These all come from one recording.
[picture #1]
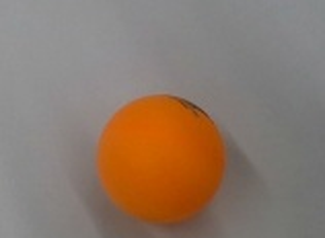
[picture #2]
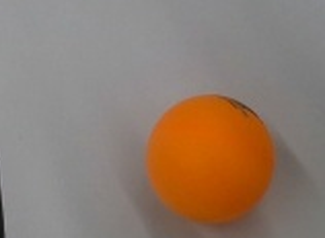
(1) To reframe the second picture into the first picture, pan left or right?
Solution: right
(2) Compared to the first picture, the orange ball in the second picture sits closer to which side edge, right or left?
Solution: right
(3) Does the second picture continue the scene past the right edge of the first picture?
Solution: no
